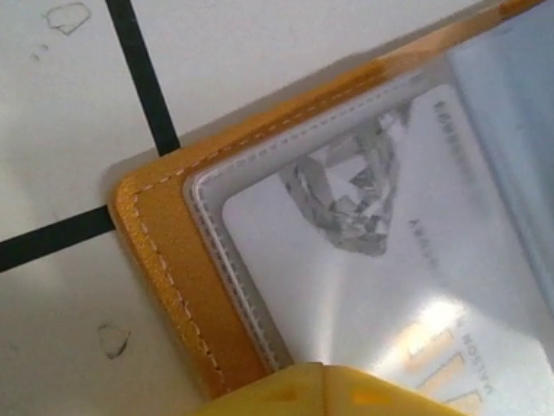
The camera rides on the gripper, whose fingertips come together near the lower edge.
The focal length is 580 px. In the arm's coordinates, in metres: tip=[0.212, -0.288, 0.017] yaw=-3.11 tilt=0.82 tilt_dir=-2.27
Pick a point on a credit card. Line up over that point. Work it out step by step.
Credit card: at (385, 270)
Where the gripper would land: (288, 385)
Offset right in the image: about 0.014 m
Offset up in the image: about 0.020 m
Image right, in the arm's axes = (cos(yaw), sin(yaw)) = (cos(-3.11), sin(-3.11)) = (-1.000, -0.032)
Image up, in the arm's axes = (-sin(yaw), cos(yaw)) = (0.032, -1.000)
Move = offset right * image right + offset up * image up = 0.014 * (-1.000, -0.032) + 0.020 * (0.032, -1.000) = (-0.013, -0.020) m
Goal = tip + move = (0.212, -0.288) + (-0.013, -0.020) = (0.199, -0.308) m
Distance to move = sqrt((-0.013)^2 + (-0.020)^2) = 0.024 m
Lined up before moving (within 0.02 m)? 0.024 >= 0.02, so no
